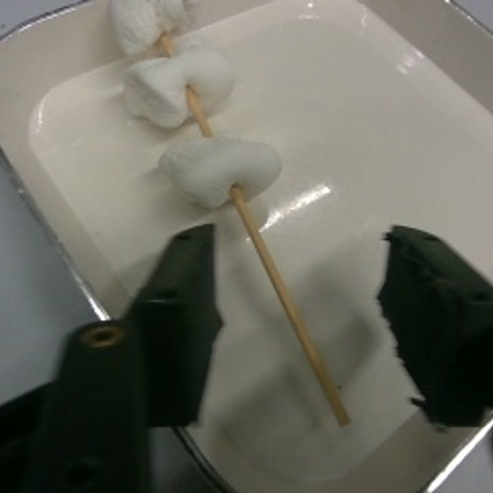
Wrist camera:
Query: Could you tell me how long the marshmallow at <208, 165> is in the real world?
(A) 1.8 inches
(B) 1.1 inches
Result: B
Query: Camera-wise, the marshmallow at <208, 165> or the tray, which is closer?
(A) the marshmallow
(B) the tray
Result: A
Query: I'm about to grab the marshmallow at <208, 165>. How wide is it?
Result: 0.6 inches.
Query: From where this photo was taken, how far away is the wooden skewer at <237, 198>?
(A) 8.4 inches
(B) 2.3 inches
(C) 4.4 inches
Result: C
